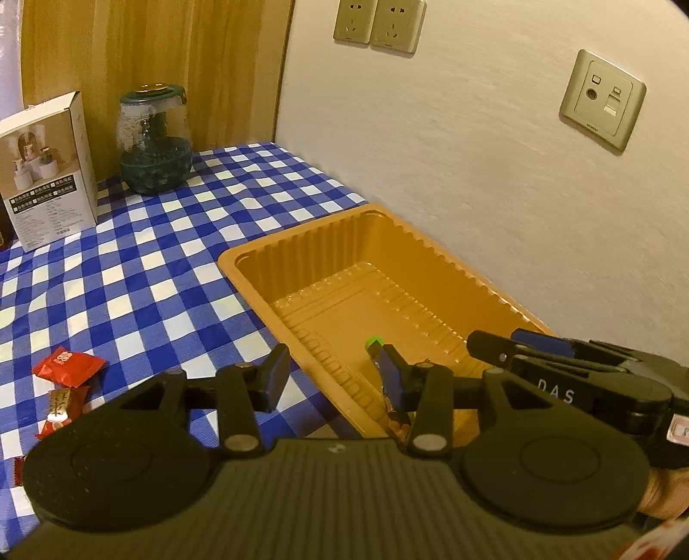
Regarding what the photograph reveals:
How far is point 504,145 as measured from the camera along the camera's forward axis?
1.076 ft

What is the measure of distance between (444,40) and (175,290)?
451 mm

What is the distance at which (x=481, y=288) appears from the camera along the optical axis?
0.310m

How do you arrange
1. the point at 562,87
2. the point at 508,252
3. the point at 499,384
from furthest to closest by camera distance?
the point at 508,252 → the point at 562,87 → the point at 499,384

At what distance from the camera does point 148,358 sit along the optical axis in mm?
255

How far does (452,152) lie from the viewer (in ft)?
1.272

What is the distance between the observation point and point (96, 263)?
12.71 inches

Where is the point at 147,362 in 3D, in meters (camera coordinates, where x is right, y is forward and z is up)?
(-0.172, 0.251, -0.083)

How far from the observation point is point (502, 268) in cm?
38.6

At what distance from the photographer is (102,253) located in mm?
336

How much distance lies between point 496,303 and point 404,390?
0.811ft

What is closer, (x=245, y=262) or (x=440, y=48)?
(x=245, y=262)

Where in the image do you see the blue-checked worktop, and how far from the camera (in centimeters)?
(142,275), 32.6 centimeters

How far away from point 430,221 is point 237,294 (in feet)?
0.949

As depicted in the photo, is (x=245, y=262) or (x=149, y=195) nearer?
(x=245, y=262)

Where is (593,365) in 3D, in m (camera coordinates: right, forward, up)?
(0.130, 0.117, -0.047)

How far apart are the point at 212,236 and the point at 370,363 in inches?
10.02

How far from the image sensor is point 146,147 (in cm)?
38.3
